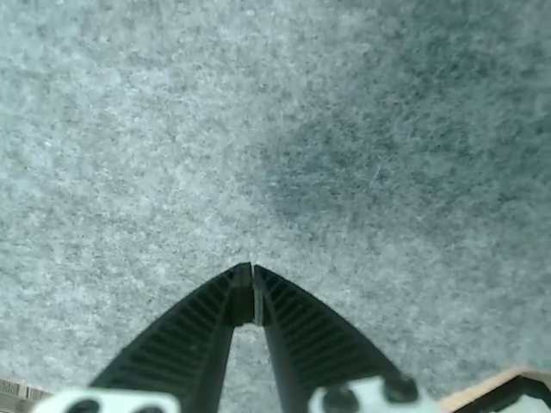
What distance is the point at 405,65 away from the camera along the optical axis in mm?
129

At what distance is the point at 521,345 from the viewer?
6.36 inches

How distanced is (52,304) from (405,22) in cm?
17.7

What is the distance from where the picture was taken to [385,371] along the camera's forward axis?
0.08 metres

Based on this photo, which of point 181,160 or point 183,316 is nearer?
point 183,316

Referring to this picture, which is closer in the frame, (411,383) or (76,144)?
(411,383)

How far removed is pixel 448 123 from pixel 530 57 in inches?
1.25

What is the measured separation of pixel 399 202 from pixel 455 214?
22 mm

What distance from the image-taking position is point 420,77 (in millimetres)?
130

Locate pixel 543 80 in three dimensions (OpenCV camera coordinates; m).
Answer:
(0.090, -0.042, 0.129)

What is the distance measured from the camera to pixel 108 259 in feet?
0.53

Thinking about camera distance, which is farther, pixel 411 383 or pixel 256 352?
pixel 256 352

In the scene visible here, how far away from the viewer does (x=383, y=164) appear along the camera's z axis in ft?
0.46

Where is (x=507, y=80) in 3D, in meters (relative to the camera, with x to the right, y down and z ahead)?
(0.078, -0.042, 0.129)

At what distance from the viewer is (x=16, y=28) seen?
0.430ft

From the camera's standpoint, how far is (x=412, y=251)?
152 mm

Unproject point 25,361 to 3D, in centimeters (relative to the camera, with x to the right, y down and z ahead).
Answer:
(-11.6, 7.2, 18.1)

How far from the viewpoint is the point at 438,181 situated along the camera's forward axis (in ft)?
0.47

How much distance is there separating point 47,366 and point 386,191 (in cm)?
17.2

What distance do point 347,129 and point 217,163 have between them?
49mm

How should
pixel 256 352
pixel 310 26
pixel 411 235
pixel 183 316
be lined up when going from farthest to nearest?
1. pixel 256 352
2. pixel 411 235
3. pixel 310 26
4. pixel 183 316

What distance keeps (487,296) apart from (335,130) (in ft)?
0.30

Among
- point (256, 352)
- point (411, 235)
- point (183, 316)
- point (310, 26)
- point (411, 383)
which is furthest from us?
point (256, 352)
